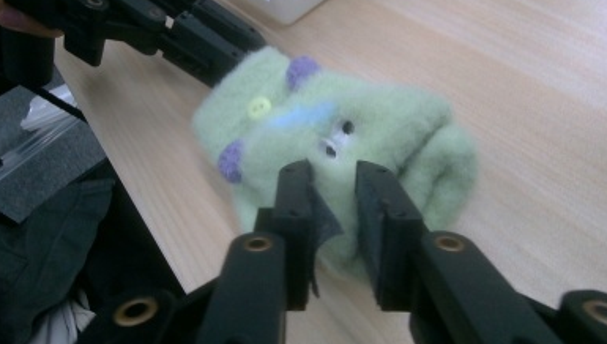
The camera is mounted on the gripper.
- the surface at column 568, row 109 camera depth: 155 mm
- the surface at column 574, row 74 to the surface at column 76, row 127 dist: 1374 mm
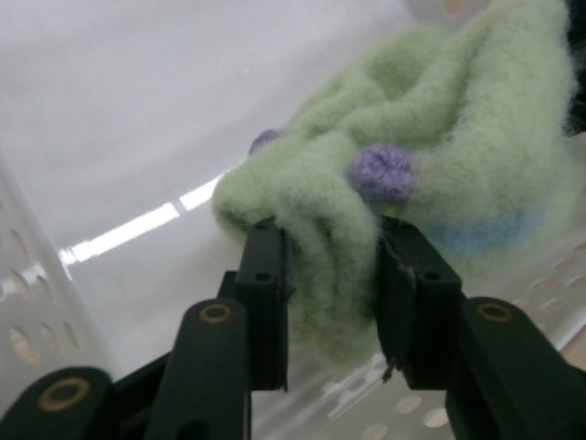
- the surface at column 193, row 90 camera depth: 158 mm
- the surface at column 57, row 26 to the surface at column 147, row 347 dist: 124 mm
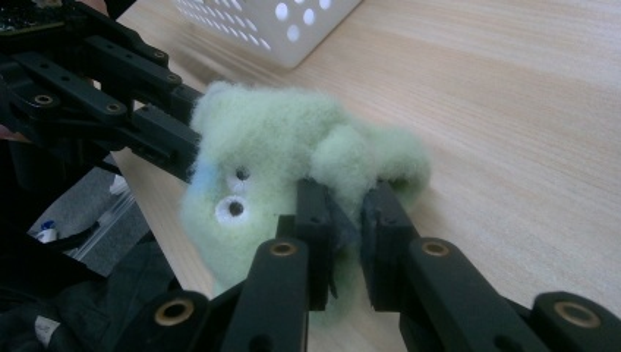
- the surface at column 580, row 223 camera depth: 108 mm
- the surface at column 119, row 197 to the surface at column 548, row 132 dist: 1503 mm
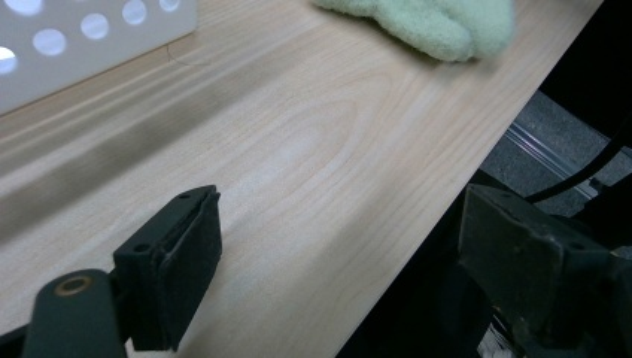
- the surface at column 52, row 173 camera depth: 108 mm
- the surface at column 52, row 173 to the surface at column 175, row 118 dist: 45 mm
